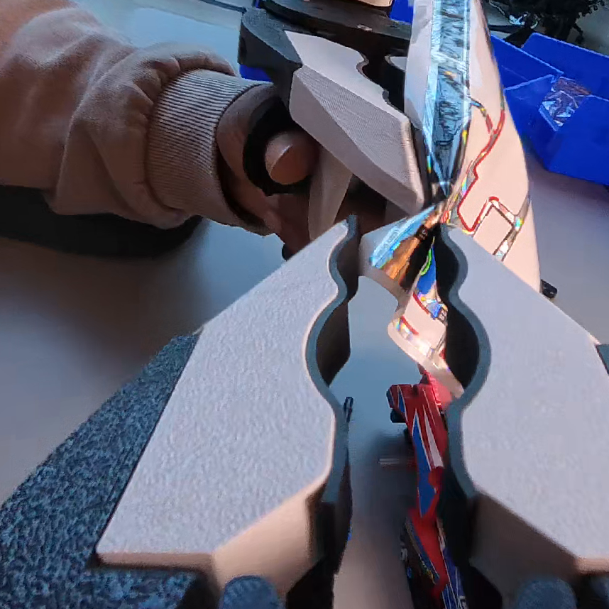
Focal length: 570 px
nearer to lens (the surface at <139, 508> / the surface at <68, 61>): The surface at <139, 508>.
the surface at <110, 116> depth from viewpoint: 298 millimeters.
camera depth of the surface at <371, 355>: 364 millimeters.
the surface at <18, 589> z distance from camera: 68 millimeters.
